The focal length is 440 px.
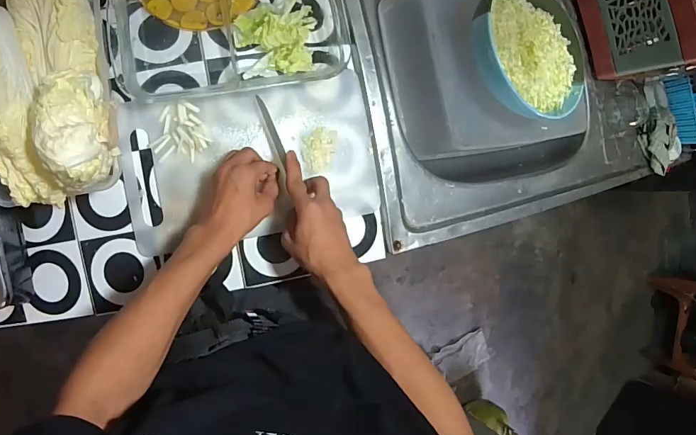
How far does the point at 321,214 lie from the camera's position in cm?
48.4

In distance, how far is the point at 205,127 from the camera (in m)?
0.509

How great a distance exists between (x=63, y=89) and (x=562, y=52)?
0.663m

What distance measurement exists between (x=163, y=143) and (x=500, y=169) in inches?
22.34

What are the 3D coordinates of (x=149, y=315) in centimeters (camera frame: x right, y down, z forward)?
(-17.9, 9.3, 36.5)

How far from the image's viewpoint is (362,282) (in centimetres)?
47.4

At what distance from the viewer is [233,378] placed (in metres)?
0.370

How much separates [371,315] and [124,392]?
0.846ft

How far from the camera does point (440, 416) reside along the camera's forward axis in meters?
0.367

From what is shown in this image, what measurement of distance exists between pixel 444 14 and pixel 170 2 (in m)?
0.384

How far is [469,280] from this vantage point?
163.3cm

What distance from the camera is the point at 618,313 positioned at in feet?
6.629

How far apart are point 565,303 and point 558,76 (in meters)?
1.561

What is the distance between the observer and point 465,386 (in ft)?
5.434

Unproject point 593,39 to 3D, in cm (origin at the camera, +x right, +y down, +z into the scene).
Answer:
(51.0, -33.2, 71.7)

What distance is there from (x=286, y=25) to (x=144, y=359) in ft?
1.362

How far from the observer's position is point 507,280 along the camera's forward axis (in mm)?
1710

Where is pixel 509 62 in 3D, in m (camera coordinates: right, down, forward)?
(0.232, -0.205, 0.547)
